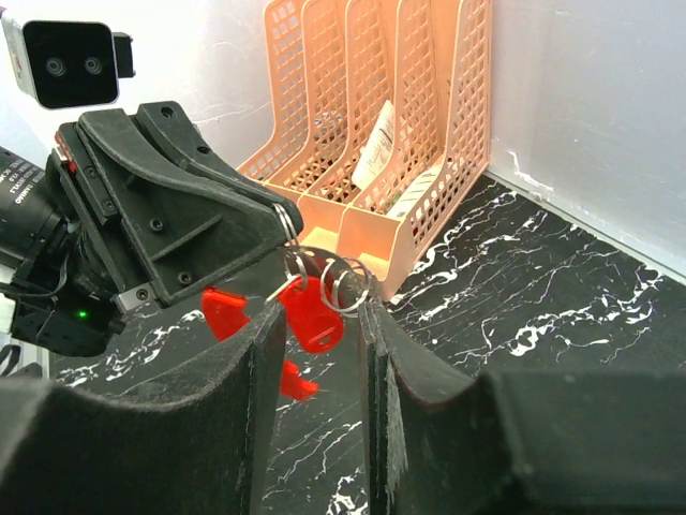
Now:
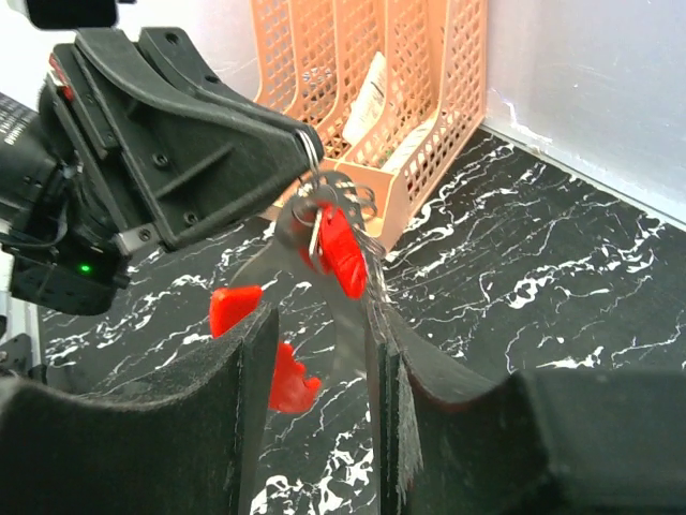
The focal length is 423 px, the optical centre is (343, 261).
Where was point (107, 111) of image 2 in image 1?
moved
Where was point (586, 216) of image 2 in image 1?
[586, 265]
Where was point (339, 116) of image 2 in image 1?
[348, 159]
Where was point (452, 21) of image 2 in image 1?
[458, 78]
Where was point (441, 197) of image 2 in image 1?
[445, 242]
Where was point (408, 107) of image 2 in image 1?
[415, 153]
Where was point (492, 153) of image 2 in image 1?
[495, 200]
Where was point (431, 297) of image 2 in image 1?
[434, 342]
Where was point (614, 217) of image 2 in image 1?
[614, 267]
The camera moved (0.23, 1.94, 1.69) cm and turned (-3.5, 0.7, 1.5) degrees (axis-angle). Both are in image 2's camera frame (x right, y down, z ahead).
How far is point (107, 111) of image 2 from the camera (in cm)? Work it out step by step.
Same point in image 1: it moved, so can't triangulate
Depth ≈ 17.6 cm
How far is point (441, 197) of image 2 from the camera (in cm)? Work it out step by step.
Same point in image 1: (445, 242)
Lens distortion: small
Without the rotation = (445, 242) rotated by (3.5, -0.7, -1.5) degrees = (439, 213)
Parallax in y = 213 − 197 = 16 px
Pixels from centre = 213 − 261 = -48 px
Depth = (focal length × move down − pixels from centre × move ahead) / parallax = (423 × 1.94 − (-48) × 1.69) / 16 = (820.62 − (-81.12)) / 16 = 901.74 / 16 = 56.4 cm
